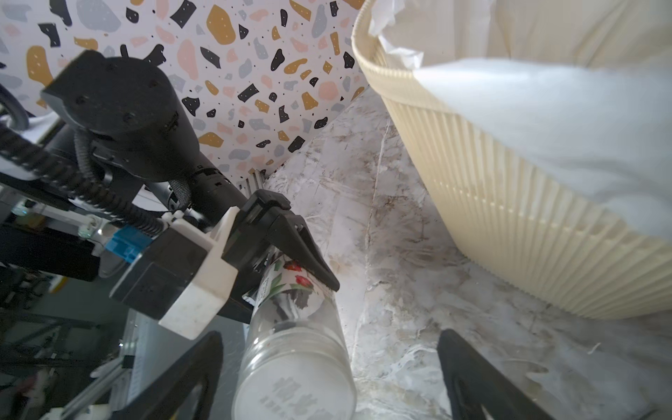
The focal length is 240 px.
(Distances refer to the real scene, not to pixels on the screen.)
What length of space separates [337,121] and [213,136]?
34.7 centimetres

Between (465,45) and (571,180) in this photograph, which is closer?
(571,180)

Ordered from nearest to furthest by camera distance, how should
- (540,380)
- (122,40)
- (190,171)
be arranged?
(190,171)
(540,380)
(122,40)

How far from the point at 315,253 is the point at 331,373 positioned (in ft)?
0.340

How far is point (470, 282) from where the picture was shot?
0.315 m

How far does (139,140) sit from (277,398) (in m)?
0.162

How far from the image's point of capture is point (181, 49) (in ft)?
1.720

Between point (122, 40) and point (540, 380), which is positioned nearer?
point (540, 380)

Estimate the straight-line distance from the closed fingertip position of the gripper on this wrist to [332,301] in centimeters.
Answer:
8.6

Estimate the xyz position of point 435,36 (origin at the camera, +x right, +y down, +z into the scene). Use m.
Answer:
(0.086, -0.131, 0.192)

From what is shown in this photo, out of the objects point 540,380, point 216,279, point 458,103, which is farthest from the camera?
point 540,380

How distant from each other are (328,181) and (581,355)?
0.453 meters

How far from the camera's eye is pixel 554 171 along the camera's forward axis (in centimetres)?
9.0

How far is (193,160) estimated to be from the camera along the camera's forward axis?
0.198 meters

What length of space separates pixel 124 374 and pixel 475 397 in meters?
0.863

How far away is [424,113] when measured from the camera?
126mm

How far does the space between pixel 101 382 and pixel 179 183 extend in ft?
2.557

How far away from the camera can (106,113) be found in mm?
140

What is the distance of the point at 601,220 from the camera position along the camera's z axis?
112 mm

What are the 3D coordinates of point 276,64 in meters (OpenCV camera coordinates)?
(-0.140, -0.347, 0.606)

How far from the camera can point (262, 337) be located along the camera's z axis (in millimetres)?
130

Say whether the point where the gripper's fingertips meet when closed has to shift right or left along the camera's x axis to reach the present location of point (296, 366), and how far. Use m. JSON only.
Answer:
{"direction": "left", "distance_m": 0.017}

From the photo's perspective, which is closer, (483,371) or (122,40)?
(483,371)

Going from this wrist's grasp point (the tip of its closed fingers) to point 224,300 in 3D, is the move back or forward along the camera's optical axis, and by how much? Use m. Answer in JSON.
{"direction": "forward", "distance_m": 0.030}

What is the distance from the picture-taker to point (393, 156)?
483 millimetres

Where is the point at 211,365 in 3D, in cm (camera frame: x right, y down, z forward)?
(-4.4, 5.4, 8.7)

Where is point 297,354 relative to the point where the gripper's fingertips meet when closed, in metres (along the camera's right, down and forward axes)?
(-0.017, 0.016, 0.020)
